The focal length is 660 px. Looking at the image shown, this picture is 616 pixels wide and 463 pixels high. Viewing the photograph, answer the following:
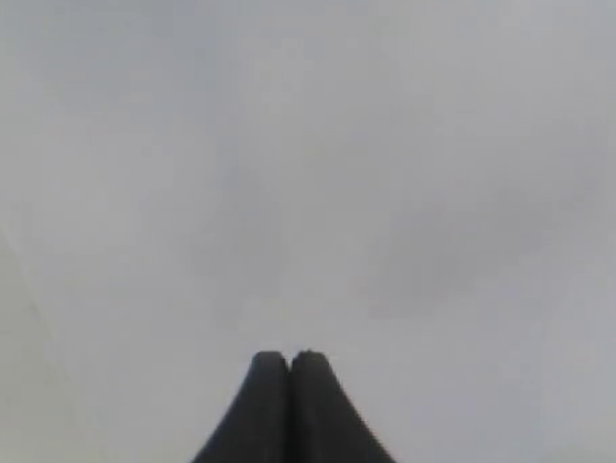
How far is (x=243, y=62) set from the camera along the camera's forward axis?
12.9cm

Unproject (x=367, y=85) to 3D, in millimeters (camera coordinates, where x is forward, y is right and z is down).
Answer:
(141, 13, -31)

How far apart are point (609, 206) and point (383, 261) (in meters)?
0.066

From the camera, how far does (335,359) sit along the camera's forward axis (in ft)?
0.492

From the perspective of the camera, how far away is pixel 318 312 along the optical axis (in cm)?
14.6

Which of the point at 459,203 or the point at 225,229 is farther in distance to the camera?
the point at 459,203

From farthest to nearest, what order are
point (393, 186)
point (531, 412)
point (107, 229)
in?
point (531, 412)
point (393, 186)
point (107, 229)

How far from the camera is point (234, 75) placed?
0.129m

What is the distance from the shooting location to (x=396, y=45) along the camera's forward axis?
0.467 feet

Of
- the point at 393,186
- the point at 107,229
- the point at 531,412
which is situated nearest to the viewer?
the point at 107,229

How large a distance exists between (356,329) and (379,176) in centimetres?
3.5

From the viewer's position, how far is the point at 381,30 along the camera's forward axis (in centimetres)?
14.0

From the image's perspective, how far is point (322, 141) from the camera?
13.9 centimetres

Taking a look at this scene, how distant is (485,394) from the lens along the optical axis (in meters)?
0.171

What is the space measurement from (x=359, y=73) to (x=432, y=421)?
86mm

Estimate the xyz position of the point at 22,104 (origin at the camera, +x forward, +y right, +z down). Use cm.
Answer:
(11.5, -5.0, -2.2)

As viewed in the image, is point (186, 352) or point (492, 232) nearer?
point (186, 352)

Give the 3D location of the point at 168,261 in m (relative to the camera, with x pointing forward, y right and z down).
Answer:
(0.130, -0.028, 0.006)

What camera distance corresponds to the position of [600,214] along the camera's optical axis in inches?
6.85

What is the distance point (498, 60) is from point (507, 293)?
56 millimetres

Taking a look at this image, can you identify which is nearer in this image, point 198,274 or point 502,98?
point 198,274

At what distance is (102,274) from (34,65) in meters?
0.040

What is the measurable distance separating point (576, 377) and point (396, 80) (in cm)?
9.7
